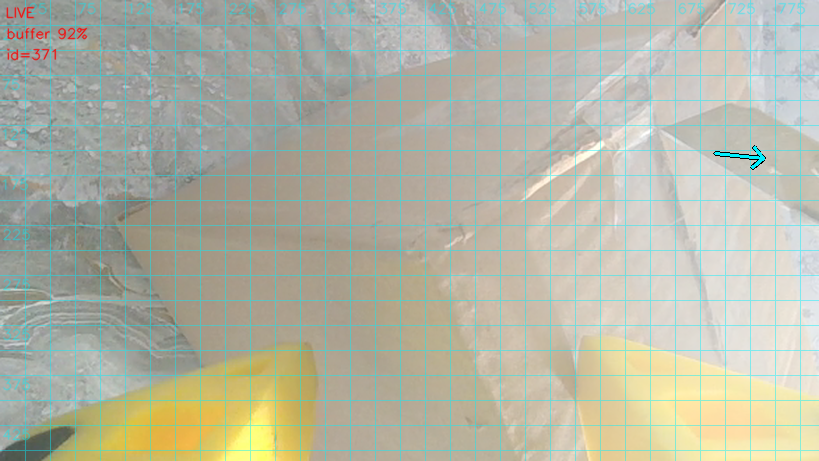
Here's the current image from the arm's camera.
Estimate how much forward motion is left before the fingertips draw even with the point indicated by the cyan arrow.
1.6 centimeters.
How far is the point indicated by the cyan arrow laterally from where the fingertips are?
Right 5.5 centimeters.
